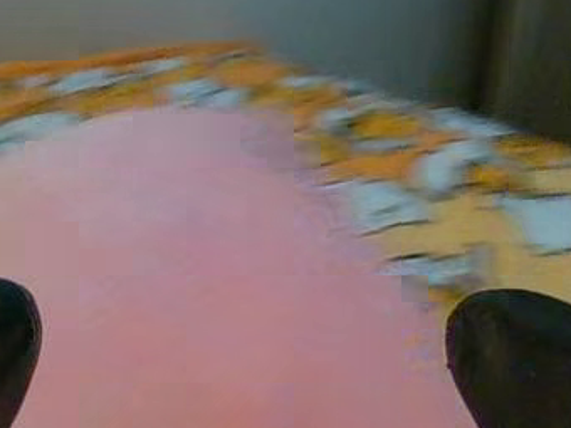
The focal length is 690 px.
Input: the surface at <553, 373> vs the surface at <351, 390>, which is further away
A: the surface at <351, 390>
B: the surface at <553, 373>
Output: A
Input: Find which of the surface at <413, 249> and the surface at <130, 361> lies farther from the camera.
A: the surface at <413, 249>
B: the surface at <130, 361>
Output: A
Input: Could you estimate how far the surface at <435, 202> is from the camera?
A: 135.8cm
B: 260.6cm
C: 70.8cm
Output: C
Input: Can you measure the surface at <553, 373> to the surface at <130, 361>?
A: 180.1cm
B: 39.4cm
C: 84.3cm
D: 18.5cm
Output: D
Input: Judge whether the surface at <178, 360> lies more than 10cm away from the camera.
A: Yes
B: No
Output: A
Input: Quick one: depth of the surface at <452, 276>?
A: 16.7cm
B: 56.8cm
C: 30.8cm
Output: B
